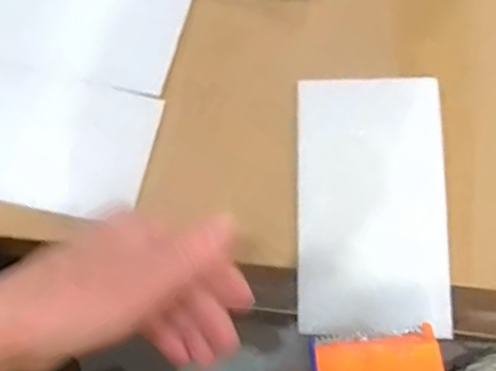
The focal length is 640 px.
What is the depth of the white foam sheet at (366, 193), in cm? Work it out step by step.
Opposite edges: (376, 78), (374, 336)
Actual size ≈ 14.0 cm
Apparent size = √((376 - 374)² + (336 - 78)²) = 258 px
Distance = focal length · actual size / apparent size = 640 · 14.0 / 258 = 34.7 cm
